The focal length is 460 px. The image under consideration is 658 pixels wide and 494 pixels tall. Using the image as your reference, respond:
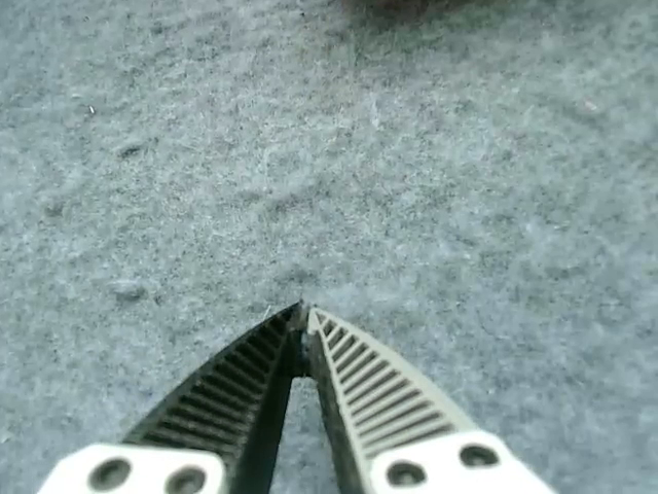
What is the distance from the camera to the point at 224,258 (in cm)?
15.1

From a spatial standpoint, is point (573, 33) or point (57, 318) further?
point (57, 318)

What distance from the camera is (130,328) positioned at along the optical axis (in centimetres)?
15.5

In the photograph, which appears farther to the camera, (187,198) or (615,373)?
(187,198)

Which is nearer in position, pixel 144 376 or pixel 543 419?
pixel 543 419

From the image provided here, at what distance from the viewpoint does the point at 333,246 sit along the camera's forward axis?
144mm

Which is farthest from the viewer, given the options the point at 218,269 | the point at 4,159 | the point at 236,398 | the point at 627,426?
the point at 4,159

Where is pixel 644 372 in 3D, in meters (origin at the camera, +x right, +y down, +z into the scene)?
(0.082, 0.033, 0.121)

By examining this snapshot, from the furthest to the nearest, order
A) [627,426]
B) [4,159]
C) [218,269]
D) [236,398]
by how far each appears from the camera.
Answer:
[4,159] > [218,269] > [627,426] > [236,398]

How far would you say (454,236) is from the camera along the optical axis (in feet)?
0.45

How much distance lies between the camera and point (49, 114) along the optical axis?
0.578ft

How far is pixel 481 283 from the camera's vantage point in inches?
5.21

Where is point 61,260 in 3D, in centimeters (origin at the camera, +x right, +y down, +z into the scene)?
(-9.5, 0.5, 16.6)

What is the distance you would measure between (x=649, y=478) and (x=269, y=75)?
16.0 centimetres

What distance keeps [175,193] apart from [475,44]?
4.25 inches

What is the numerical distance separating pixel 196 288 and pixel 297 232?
0.04 m

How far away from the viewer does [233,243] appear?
0.15 metres

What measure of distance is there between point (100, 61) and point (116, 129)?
29 mm

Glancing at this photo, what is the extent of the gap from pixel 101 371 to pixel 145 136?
3.22 inches

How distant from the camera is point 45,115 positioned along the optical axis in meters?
0.18

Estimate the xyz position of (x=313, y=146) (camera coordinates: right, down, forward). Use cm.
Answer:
(-0.5, -3.2, 15.0)

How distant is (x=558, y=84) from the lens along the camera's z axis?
0.444 feet

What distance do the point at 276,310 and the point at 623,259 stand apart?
0.325 feet
